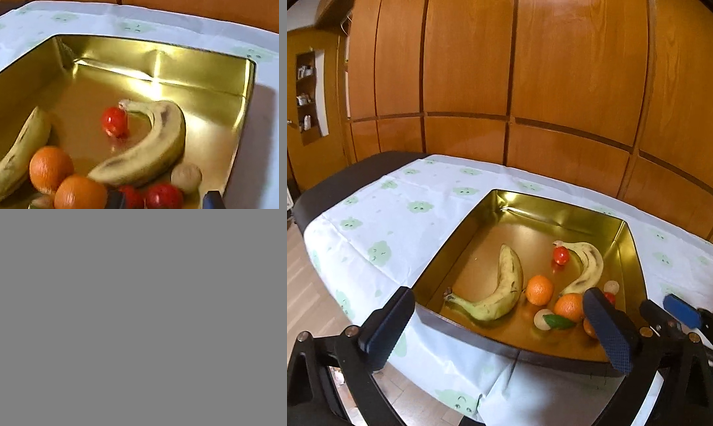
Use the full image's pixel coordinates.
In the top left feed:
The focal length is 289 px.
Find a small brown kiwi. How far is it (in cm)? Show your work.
Position in the image: (187, 177)
Edges: (175, 166), (199, 187)
Size in pixels = √((199 - 175)² + (187 - 166)²) = 32 px
Actual size ≈ 2.5 cm
Distance from the camera = focal length · actual size / size in pixels = 289 · 2.5 / 32 = 22.6 cm
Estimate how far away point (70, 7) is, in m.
0.612
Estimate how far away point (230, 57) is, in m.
0.298
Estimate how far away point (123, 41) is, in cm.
34.4
